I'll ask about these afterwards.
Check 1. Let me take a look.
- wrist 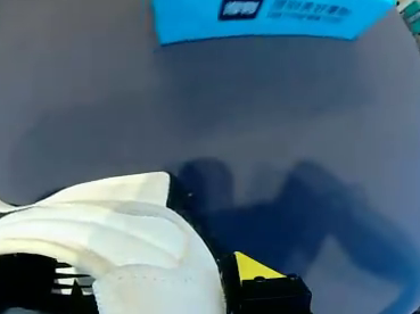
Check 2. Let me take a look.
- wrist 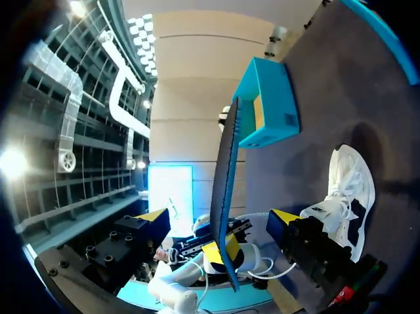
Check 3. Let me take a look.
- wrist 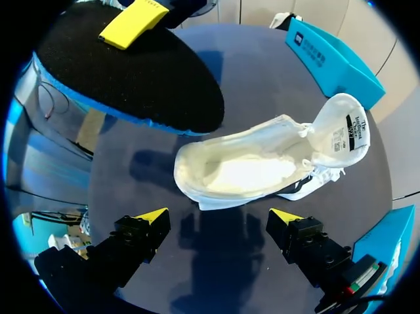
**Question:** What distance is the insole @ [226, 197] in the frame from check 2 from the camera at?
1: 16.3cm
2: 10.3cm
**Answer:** 2

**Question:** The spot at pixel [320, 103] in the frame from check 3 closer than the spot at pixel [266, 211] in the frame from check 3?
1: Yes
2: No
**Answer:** 2

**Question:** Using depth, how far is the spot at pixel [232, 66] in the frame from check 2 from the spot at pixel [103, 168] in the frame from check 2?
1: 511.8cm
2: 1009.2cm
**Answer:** 1

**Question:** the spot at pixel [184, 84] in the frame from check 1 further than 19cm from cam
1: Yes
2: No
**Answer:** 1

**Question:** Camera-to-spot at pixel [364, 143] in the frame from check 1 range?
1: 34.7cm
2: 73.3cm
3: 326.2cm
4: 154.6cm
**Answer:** 1

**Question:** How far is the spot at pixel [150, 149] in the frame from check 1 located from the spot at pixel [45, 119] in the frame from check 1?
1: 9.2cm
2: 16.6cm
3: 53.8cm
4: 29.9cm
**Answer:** 2

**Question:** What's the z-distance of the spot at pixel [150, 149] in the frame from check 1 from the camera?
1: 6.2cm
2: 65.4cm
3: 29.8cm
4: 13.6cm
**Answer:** 3

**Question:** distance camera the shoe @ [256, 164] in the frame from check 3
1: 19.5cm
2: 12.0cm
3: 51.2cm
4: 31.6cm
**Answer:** 1

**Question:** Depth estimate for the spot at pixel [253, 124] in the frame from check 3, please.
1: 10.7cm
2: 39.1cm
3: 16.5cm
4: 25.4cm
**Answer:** 4

